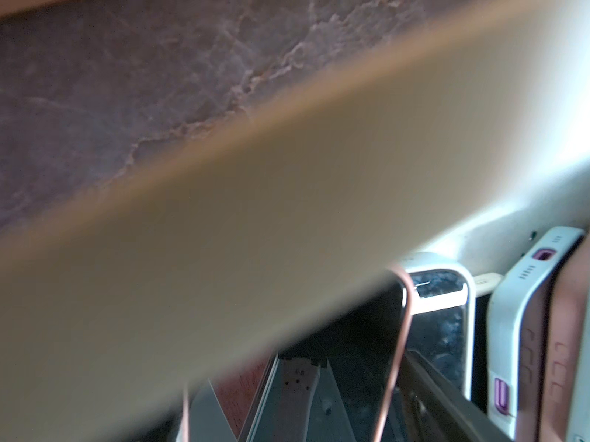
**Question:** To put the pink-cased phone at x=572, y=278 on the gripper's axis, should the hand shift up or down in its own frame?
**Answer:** up

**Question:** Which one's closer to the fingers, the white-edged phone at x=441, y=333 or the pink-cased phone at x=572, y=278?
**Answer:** the white-edged phone

